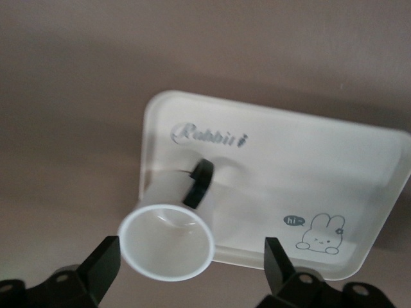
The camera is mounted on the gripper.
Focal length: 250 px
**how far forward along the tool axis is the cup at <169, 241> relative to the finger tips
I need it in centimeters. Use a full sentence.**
The gripper's remaining advance to be level with the cup at <169, 241> is 13.4 centimeters.

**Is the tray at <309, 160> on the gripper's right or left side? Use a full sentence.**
With respect to the fingers, the tray at <309, 160> is located on the right.

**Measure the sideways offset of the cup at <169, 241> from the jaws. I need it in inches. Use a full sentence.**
Taken left-right from the claw, the cup at <169, 241> is located 1.4 inches to the left.

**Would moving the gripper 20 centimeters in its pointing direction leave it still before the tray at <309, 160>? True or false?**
False

